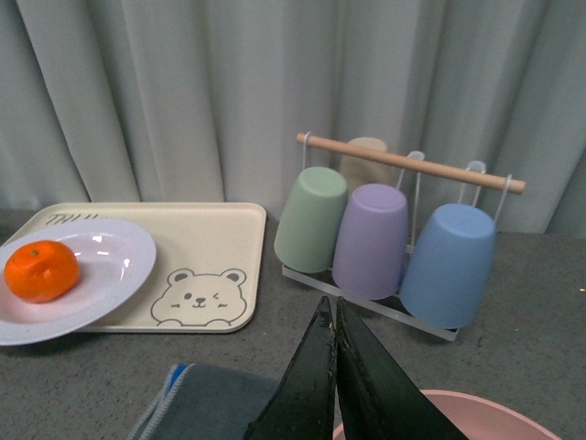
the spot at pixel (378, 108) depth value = 20 inches
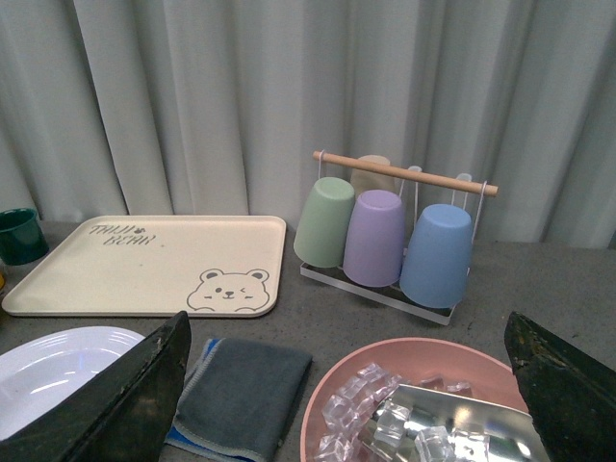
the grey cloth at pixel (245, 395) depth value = 15 inches
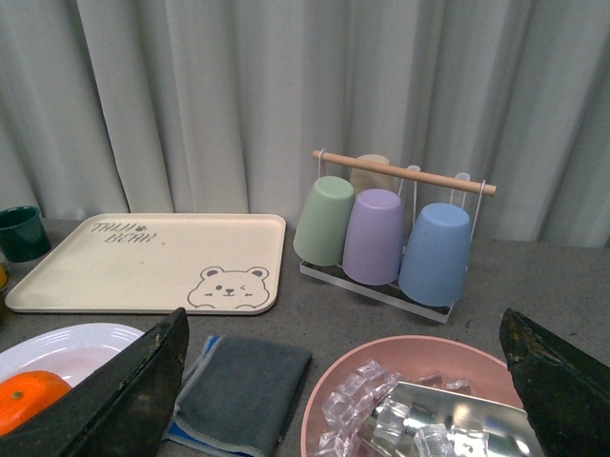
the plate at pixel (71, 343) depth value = 17 inches
